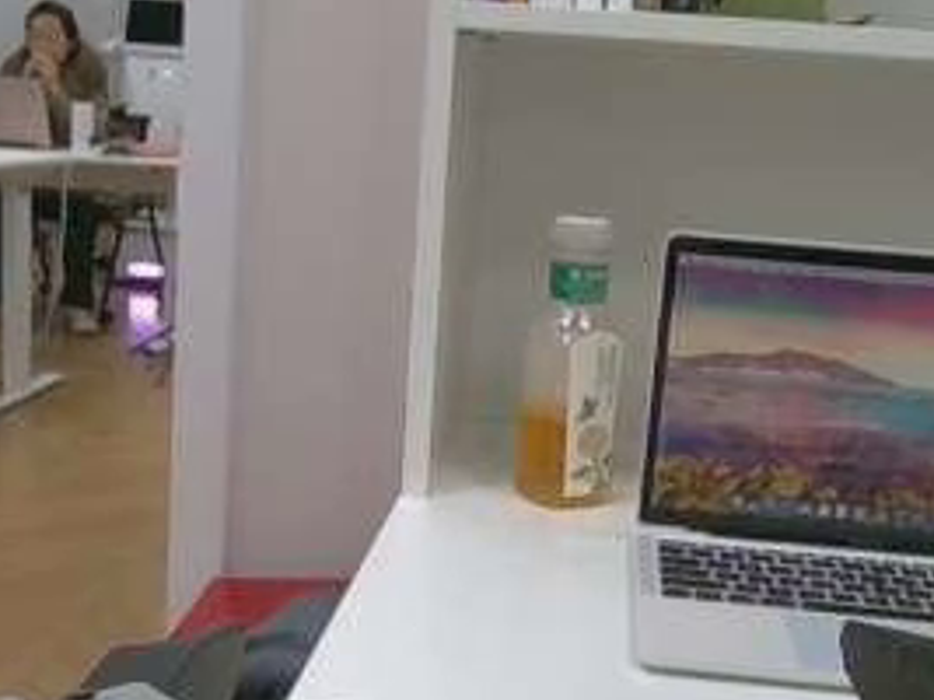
Question: Can I get the width of the bottle at 568,390? Round it.
Answer: 0.07 m.

Question: The bottle at 568,390 length? Round it.
Answer: 0.20 m.

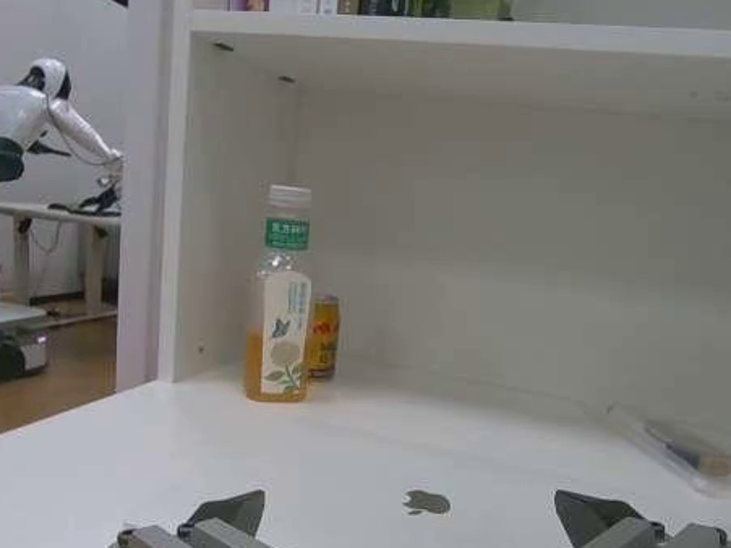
Question: Can I get the width of the tall bottle? Round it.
Answer: 0.05 m.

Question: The tall bottle length? Round it.
Answer: 0.20 m.

